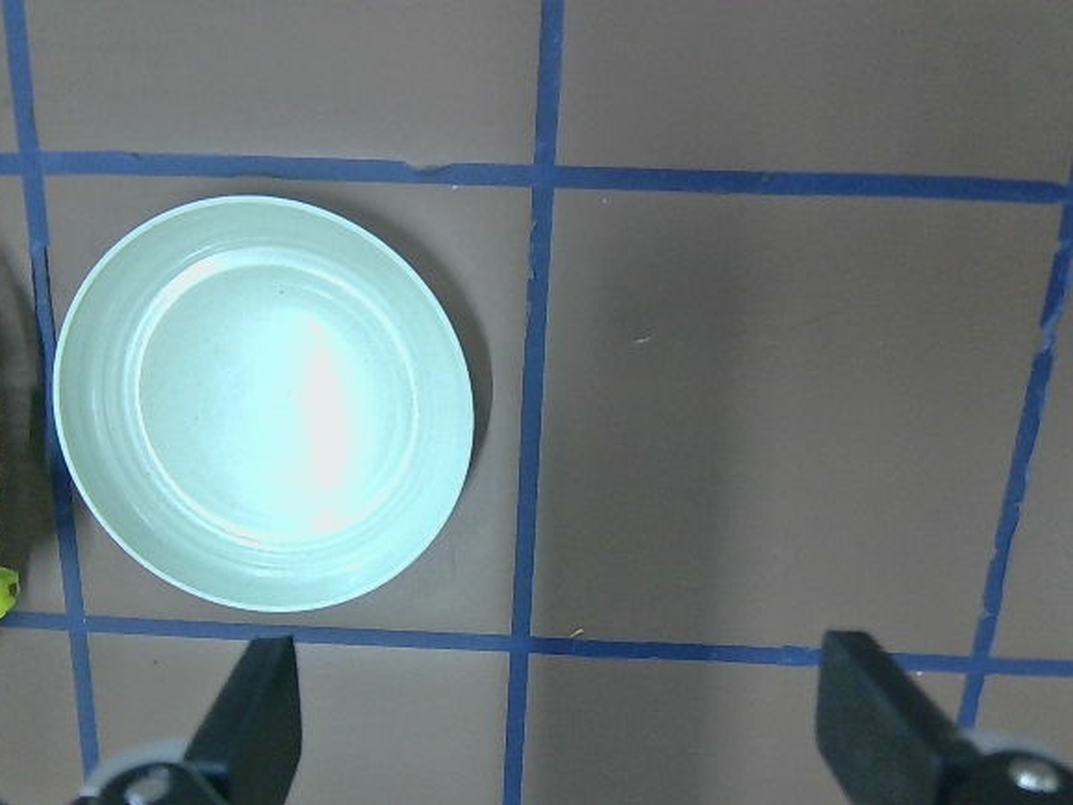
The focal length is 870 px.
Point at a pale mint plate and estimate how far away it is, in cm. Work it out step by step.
Position in the image: (264, 397)
Edges: (54, 404), (471, 404)
Size in pixels = 471 - 54 = 417 px
True size ≈ 19.3 cm
Depth = focal length * true size / size in pixels = 870 * 19.3 / 417 = 40.3 cm
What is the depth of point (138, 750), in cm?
48.2
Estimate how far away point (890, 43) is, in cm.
37.1
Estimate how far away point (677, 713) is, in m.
0.462
